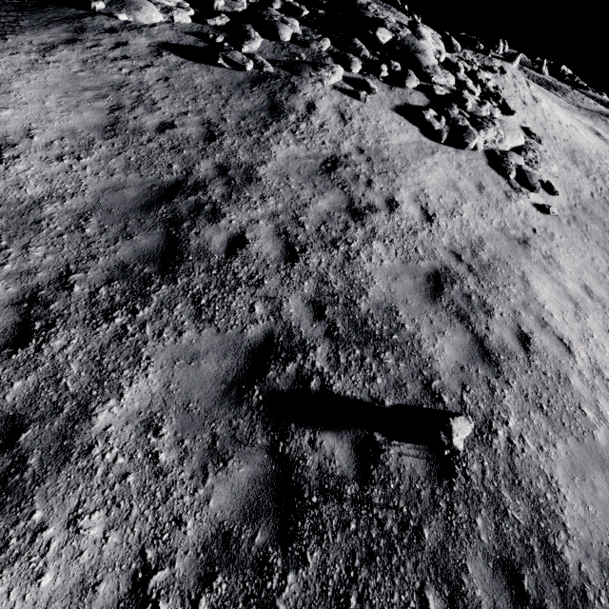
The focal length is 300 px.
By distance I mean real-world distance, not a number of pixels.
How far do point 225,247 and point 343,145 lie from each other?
537 cm

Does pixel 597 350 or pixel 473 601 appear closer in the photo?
pixel 473 601

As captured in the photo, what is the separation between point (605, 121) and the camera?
126 ft

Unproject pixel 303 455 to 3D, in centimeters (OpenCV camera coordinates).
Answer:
(-2, 190, 385)

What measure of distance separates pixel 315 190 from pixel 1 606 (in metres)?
7.53

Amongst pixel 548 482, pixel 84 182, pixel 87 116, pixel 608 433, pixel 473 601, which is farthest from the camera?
pixel 87 116

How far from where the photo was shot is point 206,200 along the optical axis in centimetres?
627

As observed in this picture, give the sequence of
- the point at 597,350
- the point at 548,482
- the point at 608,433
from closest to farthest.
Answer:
the point at 548,482 < the point at 608,433 < the point at 597,350

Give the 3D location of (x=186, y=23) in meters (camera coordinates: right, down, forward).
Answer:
(-4.08, -9.75, 10.56)

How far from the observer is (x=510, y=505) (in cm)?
392

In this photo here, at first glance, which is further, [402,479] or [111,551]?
[402,479]

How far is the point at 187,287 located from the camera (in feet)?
16.2

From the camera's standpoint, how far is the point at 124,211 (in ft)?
18.8

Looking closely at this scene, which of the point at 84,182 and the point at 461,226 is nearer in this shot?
the point at 84,182

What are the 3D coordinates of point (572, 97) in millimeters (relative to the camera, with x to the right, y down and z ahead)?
(51022, -39422, 58000)

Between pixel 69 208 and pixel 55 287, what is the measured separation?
6.20 feet

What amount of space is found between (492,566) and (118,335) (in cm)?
549

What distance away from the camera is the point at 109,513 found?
3074mm

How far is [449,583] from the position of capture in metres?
3.35

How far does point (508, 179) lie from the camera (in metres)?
10.4

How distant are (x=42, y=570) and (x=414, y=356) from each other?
499cm

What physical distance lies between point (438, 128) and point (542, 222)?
463 cm

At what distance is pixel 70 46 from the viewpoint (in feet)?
27.2
